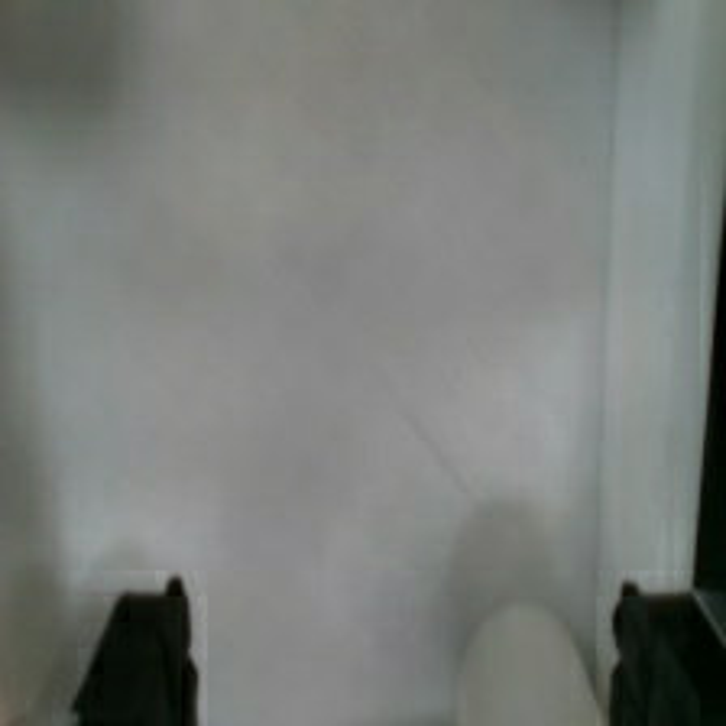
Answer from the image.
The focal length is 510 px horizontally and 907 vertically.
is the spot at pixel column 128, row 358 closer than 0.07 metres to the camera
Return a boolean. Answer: false
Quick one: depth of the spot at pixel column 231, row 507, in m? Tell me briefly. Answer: Around 0.125 metres.
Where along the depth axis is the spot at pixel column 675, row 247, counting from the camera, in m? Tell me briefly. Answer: I'd say 0.112 metres.
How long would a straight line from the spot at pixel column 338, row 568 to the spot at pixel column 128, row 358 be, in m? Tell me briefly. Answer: Close to 0.057 metres.
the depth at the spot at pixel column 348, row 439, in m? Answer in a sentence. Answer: The camera is 0.121 metres from the spot at pixel column 348, row 439.
